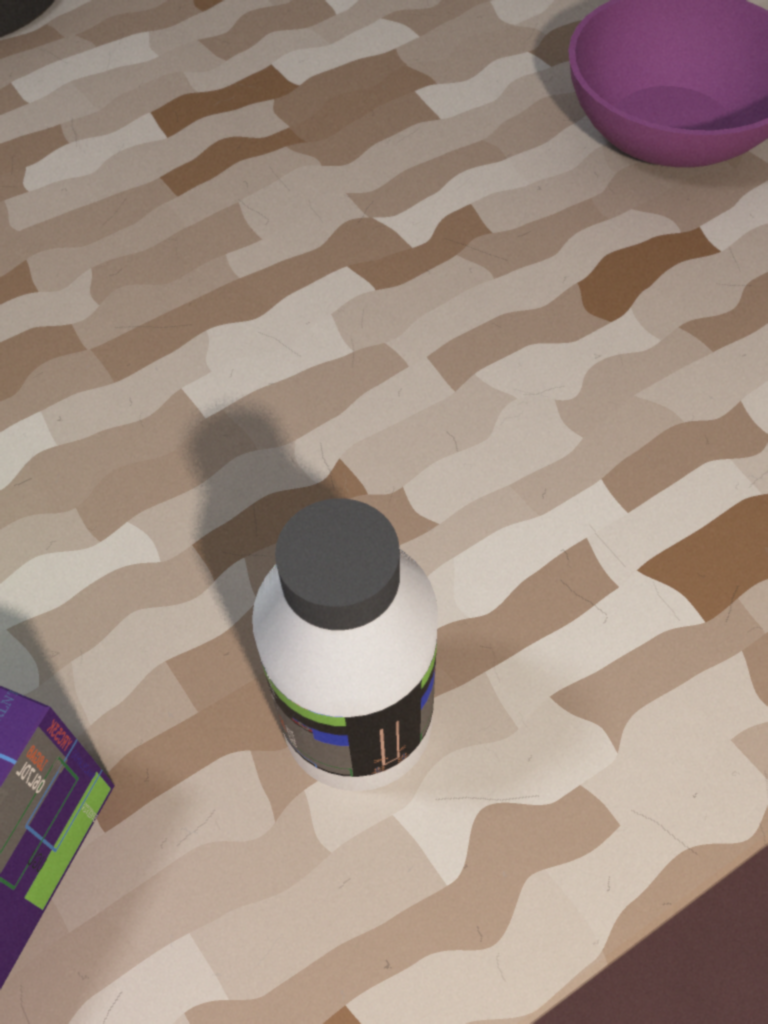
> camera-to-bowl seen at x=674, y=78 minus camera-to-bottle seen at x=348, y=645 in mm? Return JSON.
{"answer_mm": 252}
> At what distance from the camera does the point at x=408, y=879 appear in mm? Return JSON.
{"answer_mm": 311}
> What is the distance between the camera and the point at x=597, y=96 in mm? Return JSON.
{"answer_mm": 447}
